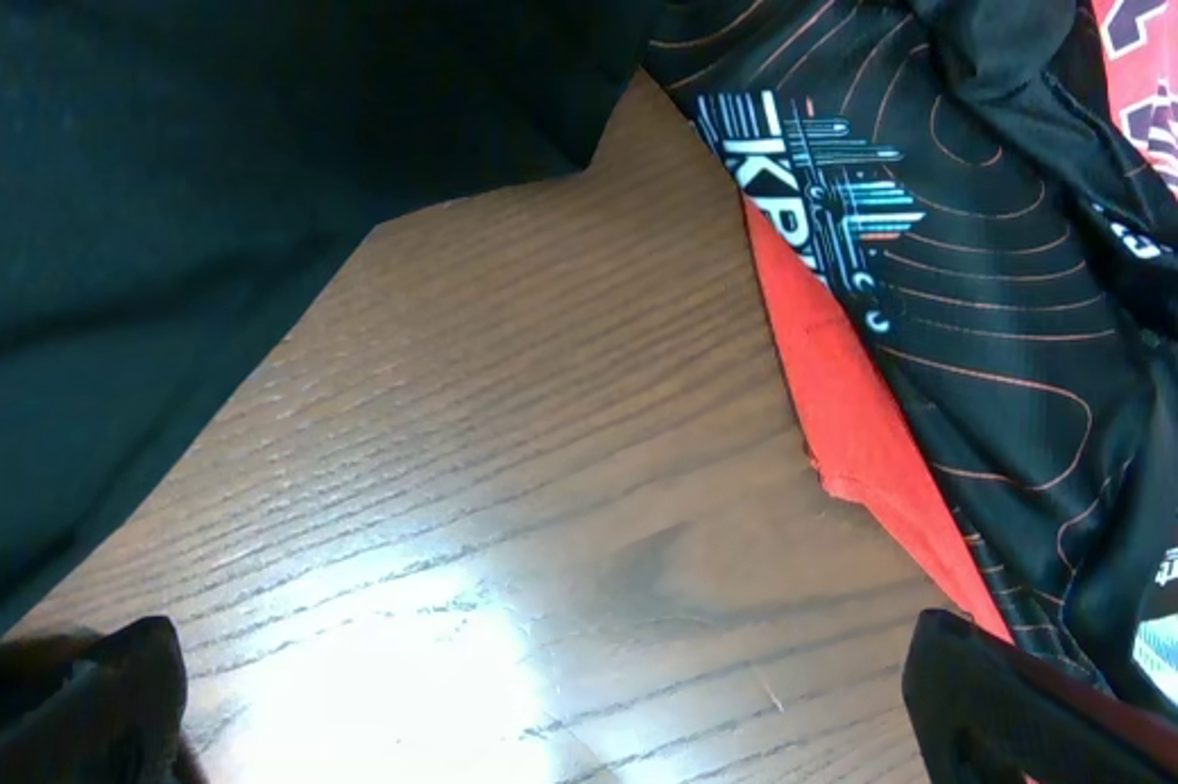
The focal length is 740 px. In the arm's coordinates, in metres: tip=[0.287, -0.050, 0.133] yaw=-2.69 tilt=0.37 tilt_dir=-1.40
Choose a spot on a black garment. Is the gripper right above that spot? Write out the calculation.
Black garment: pixel (1059, 316)
Going straight down, the gripper lands at: (491, 480)
Error right in the picture ≈ 0.156 m
Error up in the picture ≈ 0.052 m
Picture right, in the arm's axes = (cos(yaw), sin(yaw)) = (cos(-2.69), sin(-2.69)) = (-0.900, -0.436)
Picture up, in the arm's axes = (-sin(yaw), cos(yaw)) = (0.436, -0.900)
Move = error right · picture right + error up · picture up = 0.156 · (-0.900, -0.436) + 0.052 · (0.436, -0.900) = (-0.118, -0.115) m
Target = tip + move = (0.287, -0.050) + (-0.118, -0.115) = (0.169, -0.165) m
Distance to move = √((-0.118)² + (-0.115)²) = 0.165 m
Lined up (within 0.02 m)? 0.165 ≥ 0.02, so no
